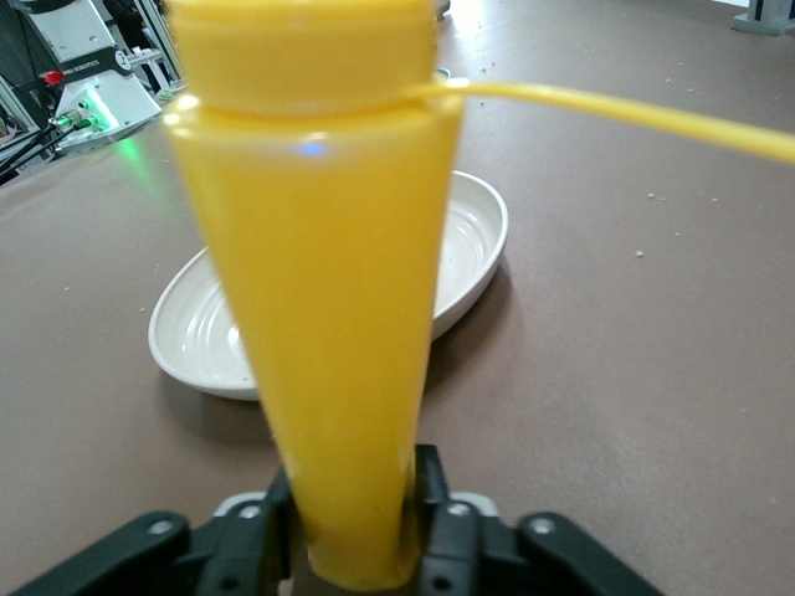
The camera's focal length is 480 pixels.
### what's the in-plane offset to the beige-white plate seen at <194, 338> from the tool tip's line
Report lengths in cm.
9.6 centimetres left / 3.0 centimetres up

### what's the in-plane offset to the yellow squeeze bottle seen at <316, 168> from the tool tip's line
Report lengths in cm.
0.1 centimetres left / 8.8 centimetres up

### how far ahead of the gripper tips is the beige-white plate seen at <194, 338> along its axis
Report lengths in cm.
9.1 centimetres

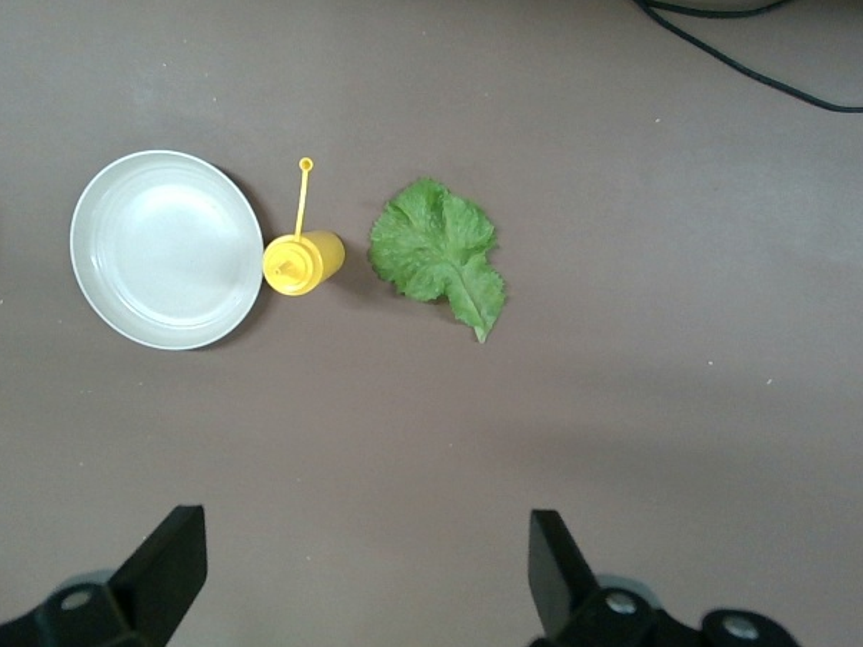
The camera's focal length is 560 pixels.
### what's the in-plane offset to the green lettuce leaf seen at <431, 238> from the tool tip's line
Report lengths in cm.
3.7 centimetres right / 9.5 centimetres up

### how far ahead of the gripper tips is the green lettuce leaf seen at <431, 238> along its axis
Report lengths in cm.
39.8 centimetres

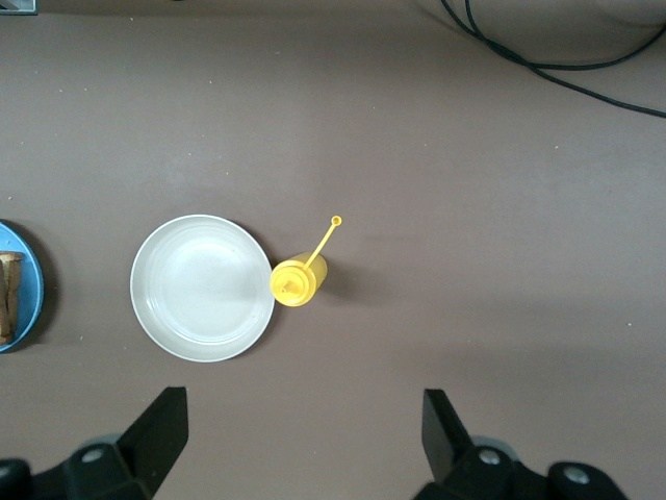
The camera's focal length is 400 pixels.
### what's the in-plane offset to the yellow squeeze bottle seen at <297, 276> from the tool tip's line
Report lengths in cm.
2.5 centimetres left / 0.8 centimetres up

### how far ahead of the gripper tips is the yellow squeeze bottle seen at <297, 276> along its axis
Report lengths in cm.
23.7 centimetres

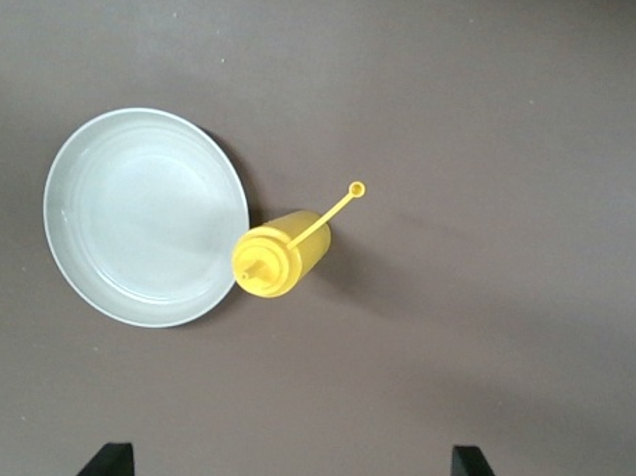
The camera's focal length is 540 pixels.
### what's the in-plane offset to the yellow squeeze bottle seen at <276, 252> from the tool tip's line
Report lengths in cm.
2.4 centimetres left / 4.4 centimetres up

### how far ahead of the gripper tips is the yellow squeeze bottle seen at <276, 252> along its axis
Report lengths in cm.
19.0 centimetres

